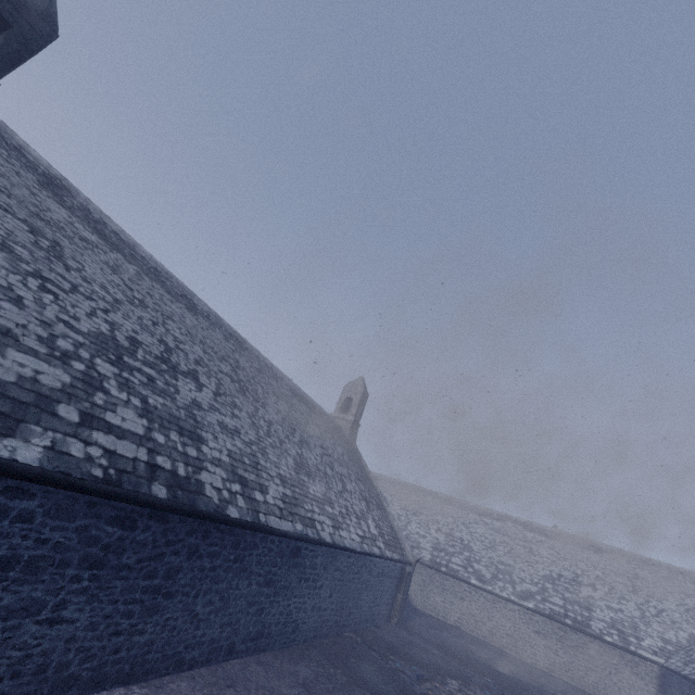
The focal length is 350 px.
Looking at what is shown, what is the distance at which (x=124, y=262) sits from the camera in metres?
10.5

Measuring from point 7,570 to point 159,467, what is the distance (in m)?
2.26

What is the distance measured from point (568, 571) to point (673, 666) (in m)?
7.28

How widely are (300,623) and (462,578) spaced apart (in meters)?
19.4

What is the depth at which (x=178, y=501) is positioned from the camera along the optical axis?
6355 mm

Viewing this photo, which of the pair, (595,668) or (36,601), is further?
(595,668)

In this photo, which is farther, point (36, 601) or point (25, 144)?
point (25, 144)

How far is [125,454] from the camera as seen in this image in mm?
5922

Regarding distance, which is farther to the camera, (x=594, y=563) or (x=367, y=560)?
(x=594, y=563)

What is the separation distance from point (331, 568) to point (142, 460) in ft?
28.1

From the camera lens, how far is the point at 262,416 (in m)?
12.4

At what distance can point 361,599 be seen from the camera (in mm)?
14336

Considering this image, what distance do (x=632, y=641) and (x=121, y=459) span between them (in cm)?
3010

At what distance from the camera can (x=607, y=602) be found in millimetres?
23234

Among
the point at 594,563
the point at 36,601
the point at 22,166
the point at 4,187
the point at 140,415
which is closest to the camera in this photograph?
the point at 36,601

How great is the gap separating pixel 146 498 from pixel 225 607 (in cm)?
396

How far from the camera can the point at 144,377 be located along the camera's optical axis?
25.3ft

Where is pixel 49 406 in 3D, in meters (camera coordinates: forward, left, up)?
(5.17, 4.43, -0.88)

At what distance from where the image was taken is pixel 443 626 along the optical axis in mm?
22500

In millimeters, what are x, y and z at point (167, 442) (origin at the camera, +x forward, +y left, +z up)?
(7059, 3651, -1930)

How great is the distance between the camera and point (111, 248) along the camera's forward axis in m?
10.3

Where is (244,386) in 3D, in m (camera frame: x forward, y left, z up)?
(12.77, 3.77, -1.42)

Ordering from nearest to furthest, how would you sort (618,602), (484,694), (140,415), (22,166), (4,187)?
(140,415) < (4,187) < (22,166) < (484,694) < (618,602)
